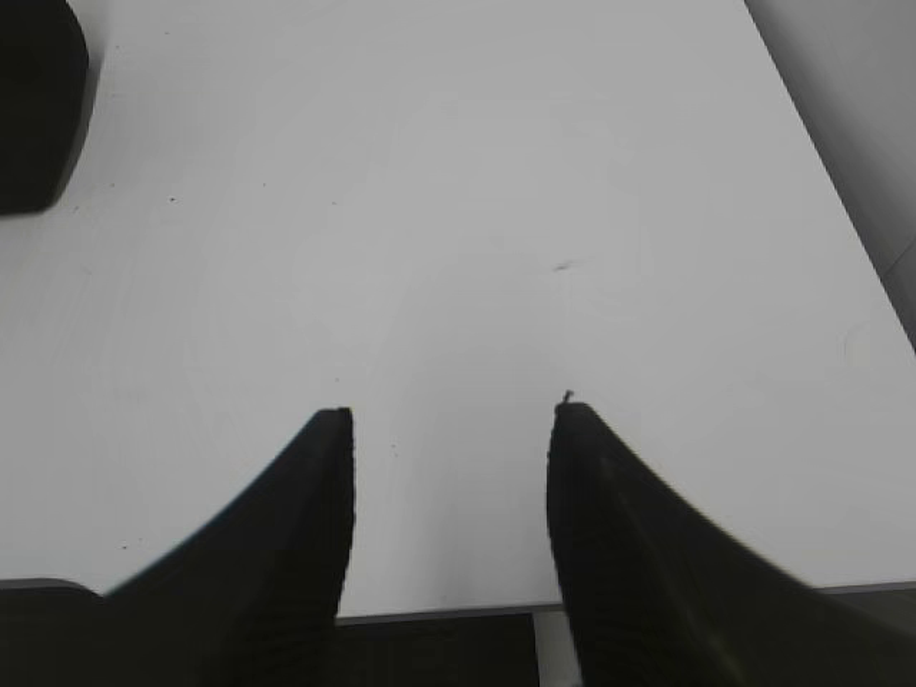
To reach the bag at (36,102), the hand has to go left.
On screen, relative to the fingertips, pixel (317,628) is lower.
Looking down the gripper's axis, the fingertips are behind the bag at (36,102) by 0.306 meters.
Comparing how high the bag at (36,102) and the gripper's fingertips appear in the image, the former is higher.
